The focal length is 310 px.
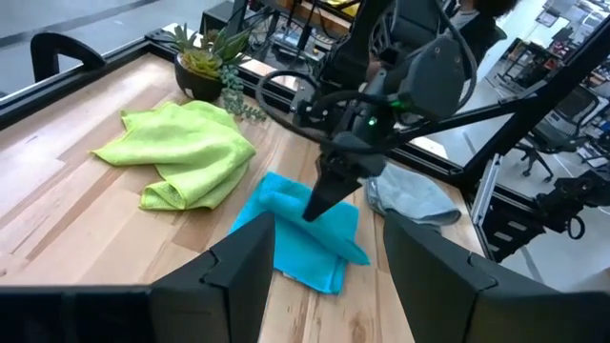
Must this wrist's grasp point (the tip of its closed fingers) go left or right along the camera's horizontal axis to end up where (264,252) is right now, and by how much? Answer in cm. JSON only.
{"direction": "left", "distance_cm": 2.2}

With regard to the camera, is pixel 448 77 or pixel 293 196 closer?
pixel 448 77

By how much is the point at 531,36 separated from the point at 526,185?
2.497 m

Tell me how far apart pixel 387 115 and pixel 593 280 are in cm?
312.5

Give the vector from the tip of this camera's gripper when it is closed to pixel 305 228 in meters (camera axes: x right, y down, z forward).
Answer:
(-0.012, 0.054, 0.310)

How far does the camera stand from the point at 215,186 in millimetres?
404

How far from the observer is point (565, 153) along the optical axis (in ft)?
12.015

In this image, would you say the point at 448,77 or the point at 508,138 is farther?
the point at 508,138

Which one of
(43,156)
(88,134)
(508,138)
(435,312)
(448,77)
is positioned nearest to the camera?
(435,312)

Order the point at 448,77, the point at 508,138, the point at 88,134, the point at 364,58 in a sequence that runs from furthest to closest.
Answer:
the point at 508,138
the point at 364,58
the point at 88,134
the point at 448,77

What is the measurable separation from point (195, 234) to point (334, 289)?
0.588ft

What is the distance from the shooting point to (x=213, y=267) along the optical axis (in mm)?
66

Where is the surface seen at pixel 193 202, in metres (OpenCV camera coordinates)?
(-0.138, 0.034, 0.373)

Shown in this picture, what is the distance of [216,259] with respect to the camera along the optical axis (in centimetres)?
6.9

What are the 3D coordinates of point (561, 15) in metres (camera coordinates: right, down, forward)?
(3.408, -2.117, 4.087)

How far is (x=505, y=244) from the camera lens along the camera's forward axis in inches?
30.09

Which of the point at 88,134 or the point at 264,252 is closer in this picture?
the point at 264,252

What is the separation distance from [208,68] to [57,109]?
0.725 feet

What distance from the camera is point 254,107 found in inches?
24.30

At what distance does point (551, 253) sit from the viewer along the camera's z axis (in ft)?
8.184

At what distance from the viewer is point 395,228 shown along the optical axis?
3.68 inches

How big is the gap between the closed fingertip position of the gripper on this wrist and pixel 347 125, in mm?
282

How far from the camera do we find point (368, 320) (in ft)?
1.217

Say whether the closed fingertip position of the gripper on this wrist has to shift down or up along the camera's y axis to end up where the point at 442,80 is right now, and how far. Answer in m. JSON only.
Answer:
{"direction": "up", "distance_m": 0.117}

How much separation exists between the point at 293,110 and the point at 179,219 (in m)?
0.335

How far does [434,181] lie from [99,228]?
2.031 ft

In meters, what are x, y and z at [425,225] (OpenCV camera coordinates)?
(0.205, 0.089, 0.533)
